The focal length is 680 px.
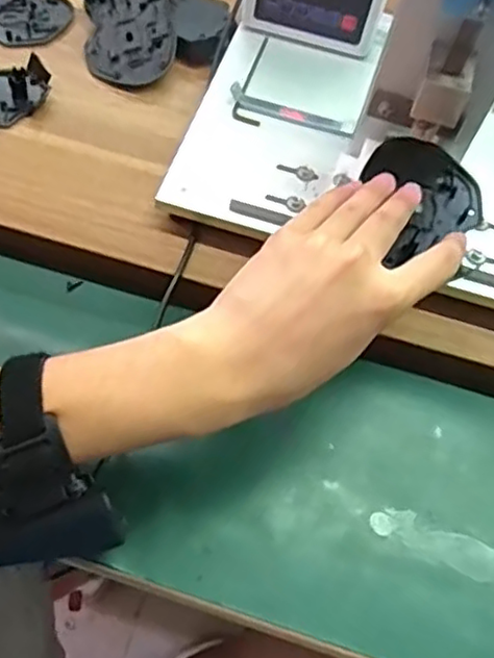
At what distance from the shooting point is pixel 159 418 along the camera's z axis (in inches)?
12.67

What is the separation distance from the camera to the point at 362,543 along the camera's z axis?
404 millimetres

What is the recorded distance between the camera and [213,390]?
0.326 m

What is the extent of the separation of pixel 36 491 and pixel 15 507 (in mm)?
13

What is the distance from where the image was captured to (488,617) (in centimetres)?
39.6

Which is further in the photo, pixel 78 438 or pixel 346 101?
pixel 346 101

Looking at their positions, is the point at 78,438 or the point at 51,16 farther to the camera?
the point at 51,16

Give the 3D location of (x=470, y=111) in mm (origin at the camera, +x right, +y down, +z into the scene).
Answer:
(134, -132, 415)

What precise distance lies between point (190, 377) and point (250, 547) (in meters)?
0.126

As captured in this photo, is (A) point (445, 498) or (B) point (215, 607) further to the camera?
(A) point (445, 498)

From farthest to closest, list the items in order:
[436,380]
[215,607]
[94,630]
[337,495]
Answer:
[94,630]
[436,380]
[337,495]
[215,607]

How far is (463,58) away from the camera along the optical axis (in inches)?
14.26

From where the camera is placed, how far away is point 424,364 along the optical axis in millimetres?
465

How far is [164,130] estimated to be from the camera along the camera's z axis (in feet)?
1.694

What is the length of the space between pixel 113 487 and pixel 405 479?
7.03 inches

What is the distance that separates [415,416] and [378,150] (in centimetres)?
17.4

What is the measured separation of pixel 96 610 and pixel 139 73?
0.820 metres

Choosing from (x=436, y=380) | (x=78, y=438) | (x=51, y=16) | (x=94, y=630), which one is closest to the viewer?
(x=78, y=438)

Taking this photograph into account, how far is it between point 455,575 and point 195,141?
1.070 feet

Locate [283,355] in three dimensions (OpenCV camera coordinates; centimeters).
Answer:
(1.7, 1.2, 33.0)

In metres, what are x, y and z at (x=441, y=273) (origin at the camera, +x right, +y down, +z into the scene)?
(0.098, -0.029, 0.351)

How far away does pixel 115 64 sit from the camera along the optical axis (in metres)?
0.541

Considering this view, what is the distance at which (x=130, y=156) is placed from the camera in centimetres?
50.0
